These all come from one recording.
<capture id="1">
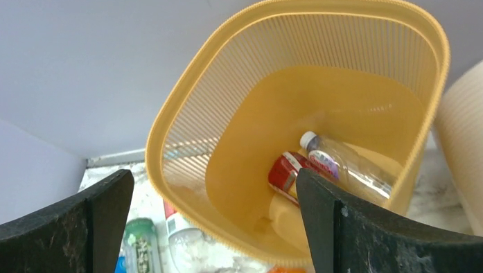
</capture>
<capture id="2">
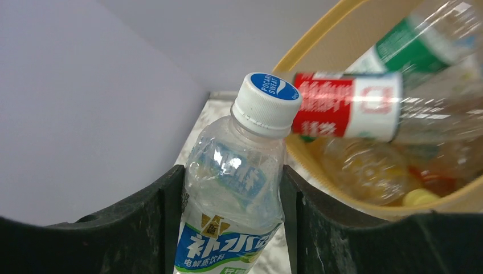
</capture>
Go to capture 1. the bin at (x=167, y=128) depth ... 33.0 cm
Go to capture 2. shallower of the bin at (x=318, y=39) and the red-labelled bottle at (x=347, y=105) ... the red-labelled bottle
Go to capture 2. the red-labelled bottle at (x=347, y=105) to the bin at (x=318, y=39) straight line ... 16.7 cm
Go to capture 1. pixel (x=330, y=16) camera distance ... 31.0 cm
